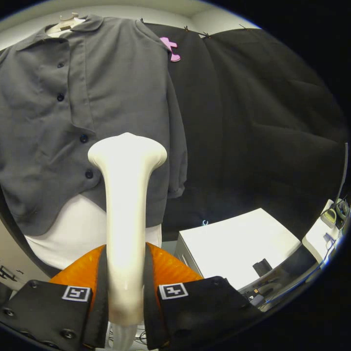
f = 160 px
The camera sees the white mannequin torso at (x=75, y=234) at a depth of 27.8 centimeters.
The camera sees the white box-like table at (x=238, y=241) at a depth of 62.4 centimeters.
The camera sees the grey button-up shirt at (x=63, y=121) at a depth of 21.5 centimeters.
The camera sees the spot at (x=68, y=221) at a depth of 26.8 centimeters.
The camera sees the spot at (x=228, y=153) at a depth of 110.1 centimeters.
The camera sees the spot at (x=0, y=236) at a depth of 21.3 centimeters.
